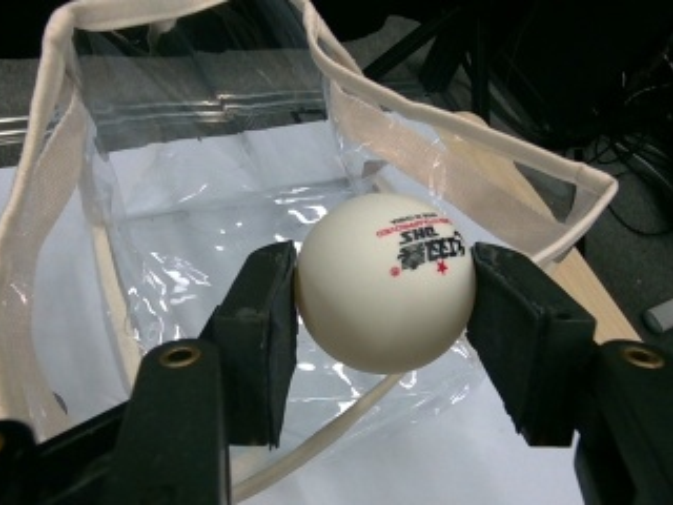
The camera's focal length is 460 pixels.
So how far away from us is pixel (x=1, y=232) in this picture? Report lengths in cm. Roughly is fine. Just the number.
14
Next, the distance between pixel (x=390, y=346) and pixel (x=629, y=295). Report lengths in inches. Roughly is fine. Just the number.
57
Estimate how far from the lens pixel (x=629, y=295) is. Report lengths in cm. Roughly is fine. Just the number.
128
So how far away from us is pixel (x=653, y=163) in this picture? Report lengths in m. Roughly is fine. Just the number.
1.58
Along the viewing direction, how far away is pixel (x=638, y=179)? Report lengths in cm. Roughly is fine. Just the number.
154
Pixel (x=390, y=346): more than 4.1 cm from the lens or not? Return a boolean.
True
